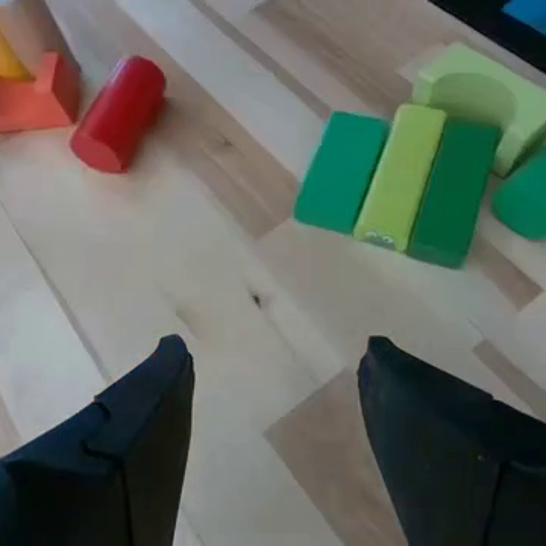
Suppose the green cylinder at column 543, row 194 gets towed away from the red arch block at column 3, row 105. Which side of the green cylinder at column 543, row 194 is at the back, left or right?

left

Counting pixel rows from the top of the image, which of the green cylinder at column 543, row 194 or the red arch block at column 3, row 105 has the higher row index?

the green cylinder

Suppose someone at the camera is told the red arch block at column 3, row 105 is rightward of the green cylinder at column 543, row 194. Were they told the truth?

no

